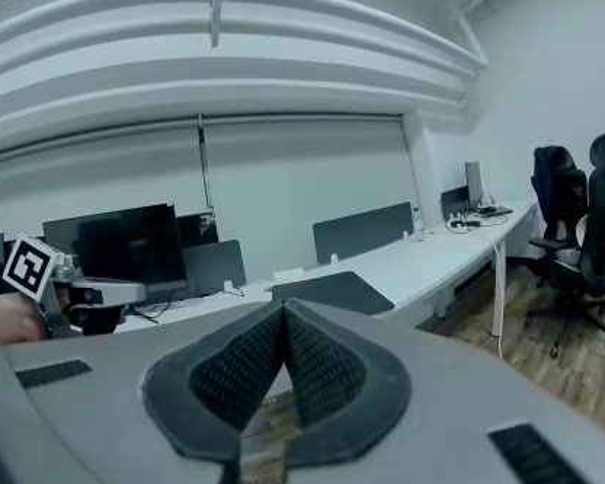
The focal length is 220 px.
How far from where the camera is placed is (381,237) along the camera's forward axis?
1.42 meters

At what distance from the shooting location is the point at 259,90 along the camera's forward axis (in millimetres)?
1090

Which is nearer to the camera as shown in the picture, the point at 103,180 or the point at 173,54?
the point at 173,54

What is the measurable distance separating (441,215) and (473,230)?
0.49 meters

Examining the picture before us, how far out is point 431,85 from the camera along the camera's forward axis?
1.57m

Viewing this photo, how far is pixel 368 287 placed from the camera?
35.19 inches

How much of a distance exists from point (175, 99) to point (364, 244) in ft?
4.63

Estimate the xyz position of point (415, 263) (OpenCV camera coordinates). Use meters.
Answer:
(0.543, 0.119, 1.029)

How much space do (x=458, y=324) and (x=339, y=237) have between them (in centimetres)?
130.5

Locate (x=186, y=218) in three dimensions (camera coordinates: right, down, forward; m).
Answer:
(-0.692, -0.120, 1.211)

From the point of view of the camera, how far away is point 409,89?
5.201ft

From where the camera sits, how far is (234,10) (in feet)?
2.36

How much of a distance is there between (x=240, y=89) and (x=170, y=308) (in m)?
1.24

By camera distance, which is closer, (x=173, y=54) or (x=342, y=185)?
(x=173, y=54)

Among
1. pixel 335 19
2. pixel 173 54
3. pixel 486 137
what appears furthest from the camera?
pixel 486 137

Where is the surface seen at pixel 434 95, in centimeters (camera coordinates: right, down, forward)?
(138.9, -141.7, 174.1)

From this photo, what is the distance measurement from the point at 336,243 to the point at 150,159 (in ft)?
4.06

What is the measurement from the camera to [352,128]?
1601mm

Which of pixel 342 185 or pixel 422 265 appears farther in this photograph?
pixel 342 185

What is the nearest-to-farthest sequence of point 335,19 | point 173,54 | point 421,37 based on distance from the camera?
point 173,54 < point 421,37 < point 335,19

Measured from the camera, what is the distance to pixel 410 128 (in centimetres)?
174.7

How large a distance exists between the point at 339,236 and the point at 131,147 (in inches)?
54.54

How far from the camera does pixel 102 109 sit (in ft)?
2.51
